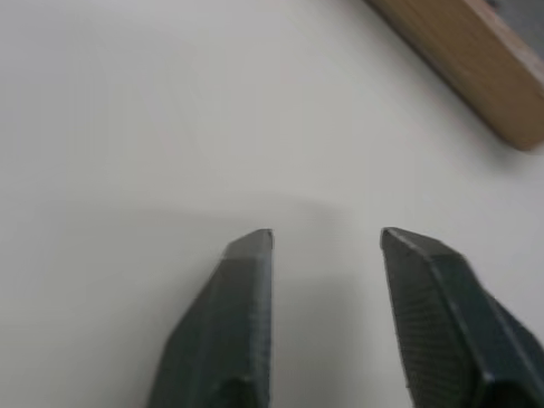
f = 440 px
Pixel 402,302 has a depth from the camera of 84 mm.
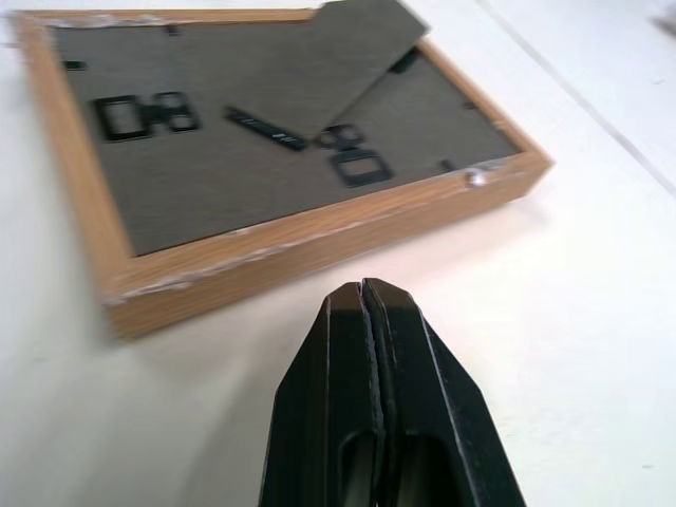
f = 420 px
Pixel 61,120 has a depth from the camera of 123 mm.
